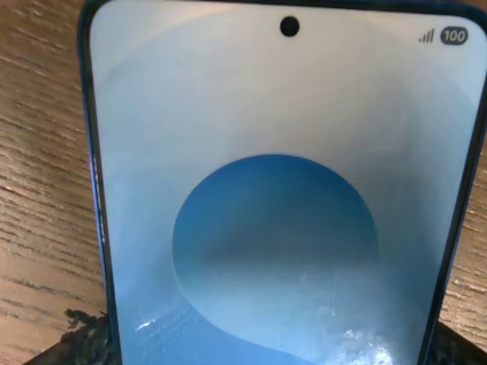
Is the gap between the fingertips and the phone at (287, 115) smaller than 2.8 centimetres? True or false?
false
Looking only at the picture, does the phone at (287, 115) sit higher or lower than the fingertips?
higher
